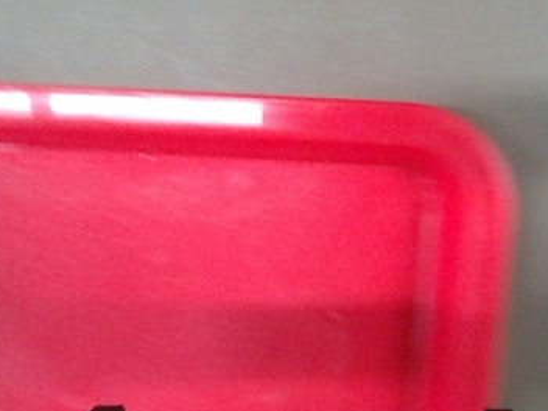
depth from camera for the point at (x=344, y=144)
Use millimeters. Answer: roughly 204 mm
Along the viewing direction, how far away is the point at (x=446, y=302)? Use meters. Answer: roughly 0.220 m
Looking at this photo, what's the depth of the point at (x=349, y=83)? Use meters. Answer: roughly 0.226 m
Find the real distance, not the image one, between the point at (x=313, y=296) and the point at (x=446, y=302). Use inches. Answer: roughly 2.1 in
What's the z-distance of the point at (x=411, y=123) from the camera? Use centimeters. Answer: roughly 19.6 cm
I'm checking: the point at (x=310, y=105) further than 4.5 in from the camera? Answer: yep
